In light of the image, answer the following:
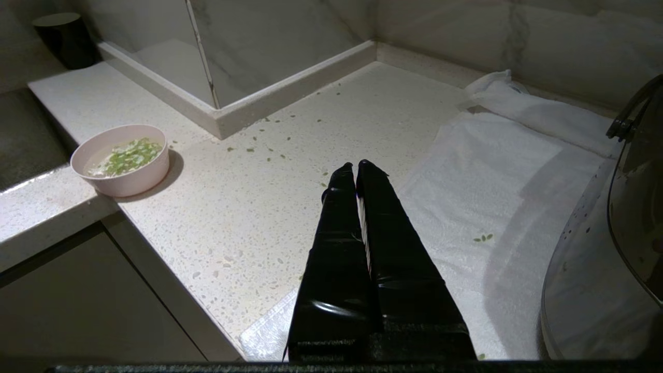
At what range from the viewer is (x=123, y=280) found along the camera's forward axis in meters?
0.575

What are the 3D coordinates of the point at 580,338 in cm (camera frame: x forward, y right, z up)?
(20.4, 15.8, -9.4)

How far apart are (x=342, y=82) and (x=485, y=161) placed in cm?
33.5

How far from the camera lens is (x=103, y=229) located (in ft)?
1.658

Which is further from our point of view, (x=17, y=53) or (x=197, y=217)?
(x=17, y=53)

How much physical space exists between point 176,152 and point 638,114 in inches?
21.93

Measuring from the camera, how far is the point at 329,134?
21.39 inches

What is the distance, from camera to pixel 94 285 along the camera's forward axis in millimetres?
540

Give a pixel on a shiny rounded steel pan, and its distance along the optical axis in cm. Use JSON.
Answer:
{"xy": [605, 269], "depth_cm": 18.5}

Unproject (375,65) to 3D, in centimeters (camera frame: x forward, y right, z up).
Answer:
(73.0, 10.5, 27.2)

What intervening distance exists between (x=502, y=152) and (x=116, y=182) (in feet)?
1.729

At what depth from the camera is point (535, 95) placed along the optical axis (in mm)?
553

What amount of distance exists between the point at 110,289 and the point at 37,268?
0.412 ft

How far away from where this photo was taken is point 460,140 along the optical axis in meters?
0.502

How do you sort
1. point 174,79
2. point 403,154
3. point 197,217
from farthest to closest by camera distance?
point 174,79 → point 403,154 → point 197,217

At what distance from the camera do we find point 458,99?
24.11 inches

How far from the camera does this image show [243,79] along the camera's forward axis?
1.762 ft

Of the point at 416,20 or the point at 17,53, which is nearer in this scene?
the point at 416,20
